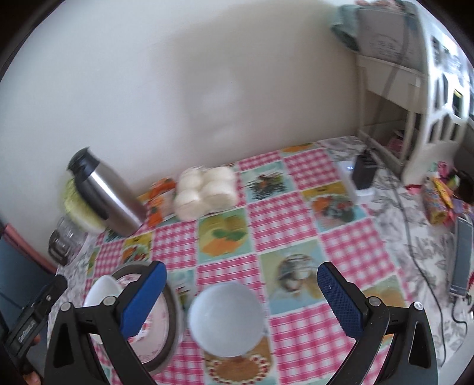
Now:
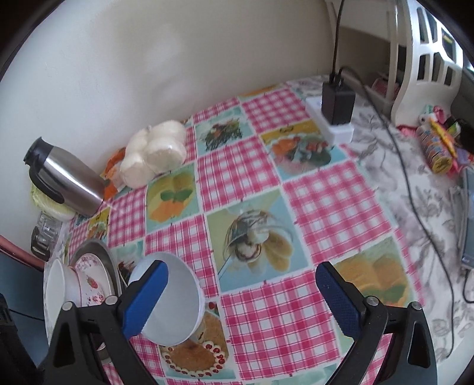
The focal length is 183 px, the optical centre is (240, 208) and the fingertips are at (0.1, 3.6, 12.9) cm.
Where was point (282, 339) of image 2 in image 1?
[316, 349]
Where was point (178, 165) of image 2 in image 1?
[229, 207]
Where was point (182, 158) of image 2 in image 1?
[233, 203]
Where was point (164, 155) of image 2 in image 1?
[222, 198]
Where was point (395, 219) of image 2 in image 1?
[399, 262]
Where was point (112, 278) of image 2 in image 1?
[168, 303]
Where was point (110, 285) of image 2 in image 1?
[167, 307]
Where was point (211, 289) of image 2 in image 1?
[262, 313]
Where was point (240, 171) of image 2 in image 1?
[286, 221]
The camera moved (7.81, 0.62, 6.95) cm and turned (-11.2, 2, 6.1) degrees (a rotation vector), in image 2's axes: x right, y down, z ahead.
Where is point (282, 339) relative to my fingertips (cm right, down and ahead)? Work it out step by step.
Same point in image 1: (316, 349)
Lens distortion: too large to triangulate
Depth by eye ≈ 16.6 cm
Right of the camera ≈ 4.8 cm
Down from the camera ≈ 15.0 cm
Offset = (right, down, depth) - fingertips = (4.8, 15.0, 16.6) - (0.1, 3.6, 12.9) = (4.7, 11.4, 3.7) cm
Between the fingers? no
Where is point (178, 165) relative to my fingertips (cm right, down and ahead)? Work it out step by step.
Same point in image 1: (229, 207)
Lens distortion: too large to triangulate
Depth by eye ≈ 33.0 cm
Right of the camera ≈ -11.8 cm
Down from the camera ≈ -8.4 cm
Offset = (right, down, depth) - fingertips = (-11.8, -8.4, 33.0) - (0.1, 3.6, 12.9) = (-11.9, -12.0, 20.1) cm
Between the fingers? no
